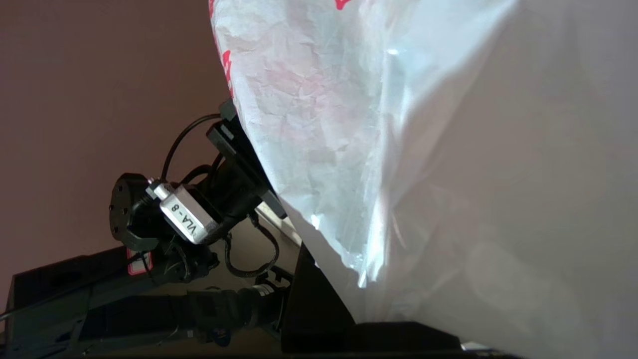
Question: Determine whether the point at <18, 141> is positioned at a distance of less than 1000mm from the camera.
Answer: Yep.

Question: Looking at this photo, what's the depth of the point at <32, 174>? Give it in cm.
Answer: 51cm.

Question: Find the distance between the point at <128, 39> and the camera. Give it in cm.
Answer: 57cm.

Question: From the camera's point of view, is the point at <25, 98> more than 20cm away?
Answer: Yep.

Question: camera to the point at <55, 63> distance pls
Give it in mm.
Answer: 506mm.

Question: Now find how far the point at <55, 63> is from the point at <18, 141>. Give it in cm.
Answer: 13cm.

